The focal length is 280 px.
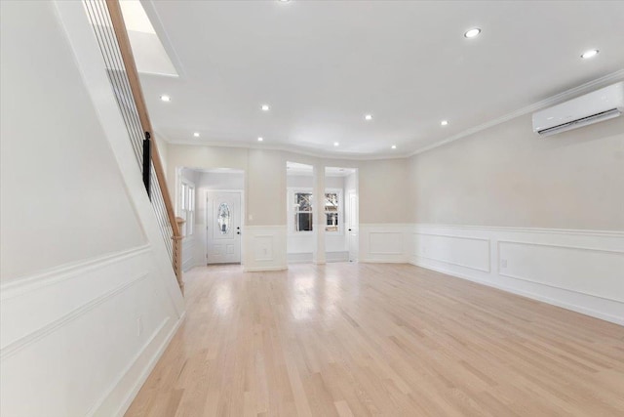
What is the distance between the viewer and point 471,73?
3164 mm

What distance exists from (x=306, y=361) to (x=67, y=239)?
1.88 m

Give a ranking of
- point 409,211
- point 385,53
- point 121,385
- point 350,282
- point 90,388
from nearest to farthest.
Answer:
point 90,388 → point 121,385 → point 385,53 → point 350,282 → point 409,211

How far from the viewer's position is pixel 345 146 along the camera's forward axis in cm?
642

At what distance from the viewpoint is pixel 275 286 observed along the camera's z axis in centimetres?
487

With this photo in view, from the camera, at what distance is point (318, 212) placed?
7066 millimetres

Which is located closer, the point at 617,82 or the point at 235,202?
the point at 617,82

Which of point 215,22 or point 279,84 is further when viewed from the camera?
point 279,84

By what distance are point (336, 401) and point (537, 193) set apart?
401cm

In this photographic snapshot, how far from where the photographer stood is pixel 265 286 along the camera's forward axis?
16.0 feet

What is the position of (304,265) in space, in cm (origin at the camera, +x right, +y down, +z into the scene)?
(-18, 138, 695)

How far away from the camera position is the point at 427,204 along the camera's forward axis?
21.0ft

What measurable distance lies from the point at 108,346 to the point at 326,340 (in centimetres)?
177

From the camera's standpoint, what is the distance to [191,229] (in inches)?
277

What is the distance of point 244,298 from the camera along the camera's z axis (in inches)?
166

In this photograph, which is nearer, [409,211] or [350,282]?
[350,282]

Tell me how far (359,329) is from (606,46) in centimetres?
363

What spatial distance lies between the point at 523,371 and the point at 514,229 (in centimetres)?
278

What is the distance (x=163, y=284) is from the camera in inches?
106

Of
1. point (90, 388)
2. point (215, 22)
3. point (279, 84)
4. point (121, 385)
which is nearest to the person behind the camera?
point (90, 388)

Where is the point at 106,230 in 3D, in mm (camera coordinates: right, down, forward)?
(-1209, 132, 1676)

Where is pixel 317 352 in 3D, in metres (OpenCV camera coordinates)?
(0.05, 1.27, 2.52)

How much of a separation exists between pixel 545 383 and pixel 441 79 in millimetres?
3024
